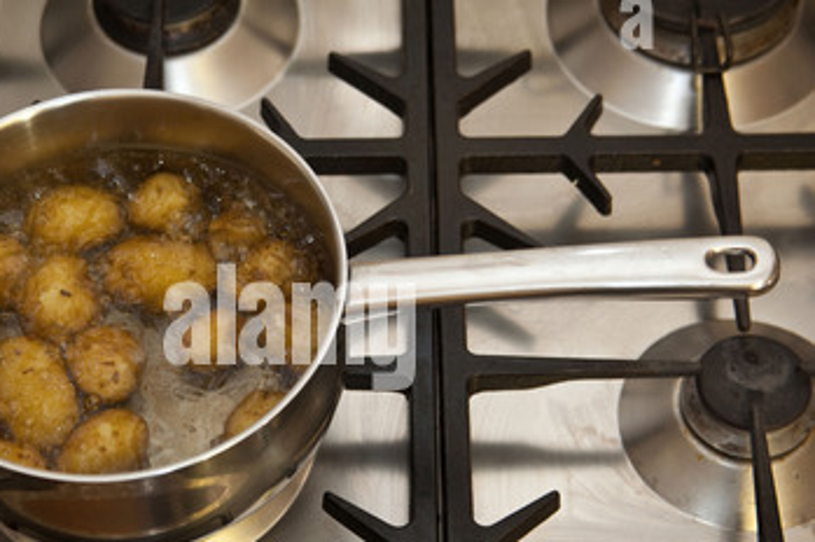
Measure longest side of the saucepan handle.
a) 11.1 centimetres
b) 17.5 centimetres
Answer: b
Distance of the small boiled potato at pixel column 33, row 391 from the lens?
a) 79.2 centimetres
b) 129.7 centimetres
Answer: a
